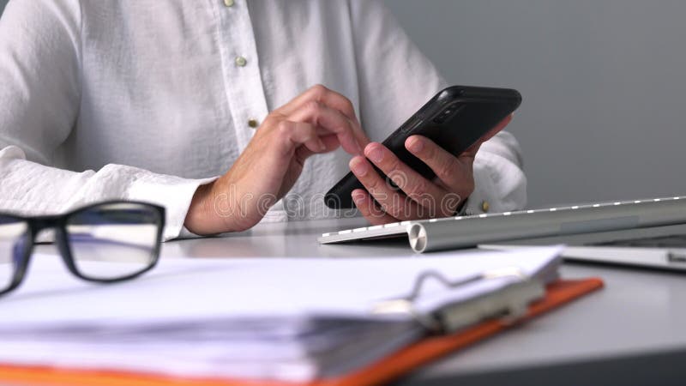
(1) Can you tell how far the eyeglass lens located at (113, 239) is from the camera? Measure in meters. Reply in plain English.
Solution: Around 0.579 meters.
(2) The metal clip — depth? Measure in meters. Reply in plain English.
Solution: Around 0.478 meters.
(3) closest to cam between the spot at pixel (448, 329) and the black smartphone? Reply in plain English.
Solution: Pretty sure it's the spot at pixel (448, 329).
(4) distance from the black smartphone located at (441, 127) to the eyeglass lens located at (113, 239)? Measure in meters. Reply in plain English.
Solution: Looks like 0.335 meters.
